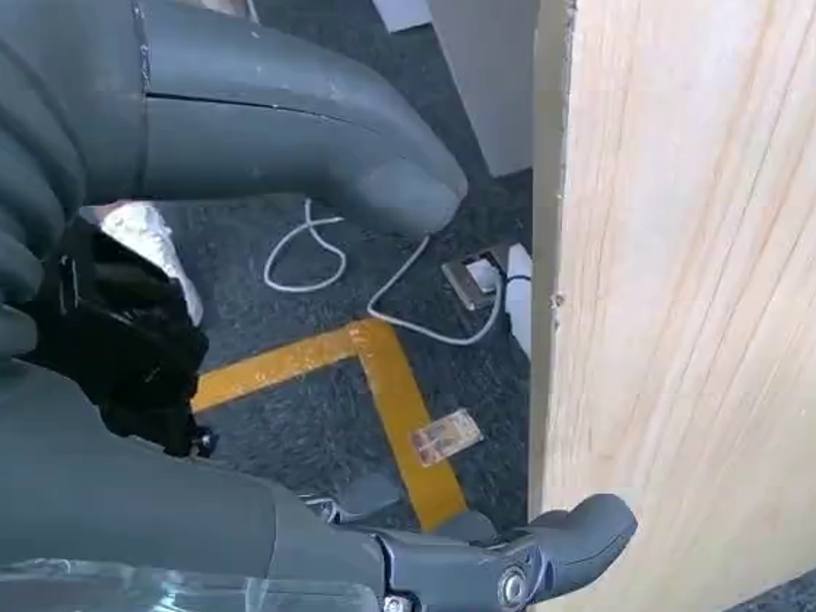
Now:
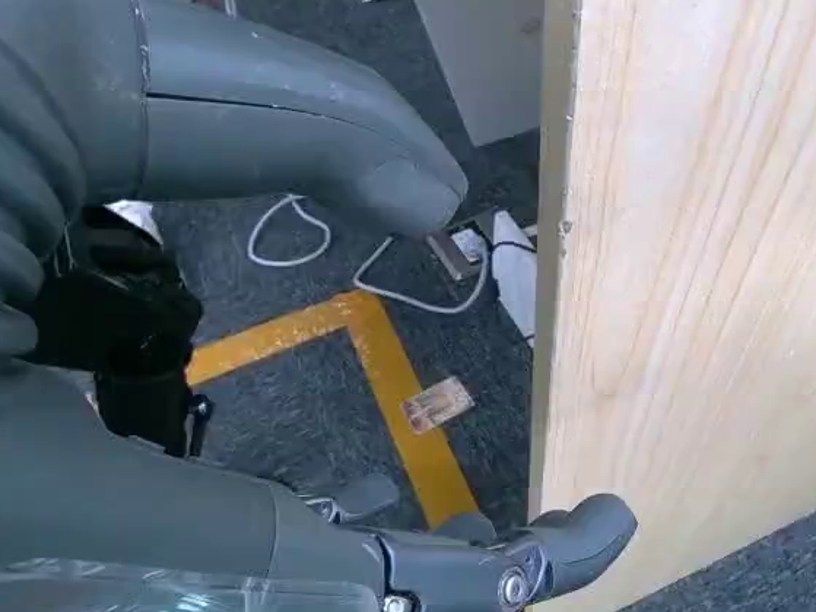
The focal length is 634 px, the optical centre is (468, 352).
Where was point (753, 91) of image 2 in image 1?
[761, 161]
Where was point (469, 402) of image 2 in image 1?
[478, 435]
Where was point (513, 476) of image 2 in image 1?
[518, 513]
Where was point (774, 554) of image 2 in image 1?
[787, 605]
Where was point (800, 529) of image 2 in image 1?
[815, 579]
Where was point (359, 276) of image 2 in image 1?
[373, 304]
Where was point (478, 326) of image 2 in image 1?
[489, 358]
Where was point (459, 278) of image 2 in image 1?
[472, 308]
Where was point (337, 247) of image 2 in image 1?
[353, 274]
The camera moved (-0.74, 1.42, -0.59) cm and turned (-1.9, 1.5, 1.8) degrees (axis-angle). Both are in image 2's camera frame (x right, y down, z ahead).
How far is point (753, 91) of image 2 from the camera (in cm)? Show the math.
In image 1: (761, 161)
Lens distortion: small
Corrected for the turn = (761, 161) rotated by (1.9, -1.5, -1.8) degrees = (738, 131)
Shift in y = 131 − 91 = 40 px
Pixels from centre = 131 − 352 = -221 px
Depth = (focal length × move down − pixels from centre × move ahead) / shift = (634 × 1.42 − (-221) × (-0.59)) / 40 = (900.28 − 130.39) / 40 = 769.89 / 40 = 19.2 cm
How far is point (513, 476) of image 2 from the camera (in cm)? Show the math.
In image 1: (518, 513)
Lens distortion: small
Corrected for the turn = (518, 513) rotated by (1.9, -1.5, -1.8) degrees = (506, 489)
Shift in y = 489 − 476 = 13 px
Pixels from centre = 489 − 352 = 137 px
Depth = (focal length × move down − pixels from centre × move ahead) / shift = (634 × 1.42 − 137 × (-0.59)) / 13 = (900.28 − (-80.83)) / 13 = 981.11 / 13 = 75.5 cm
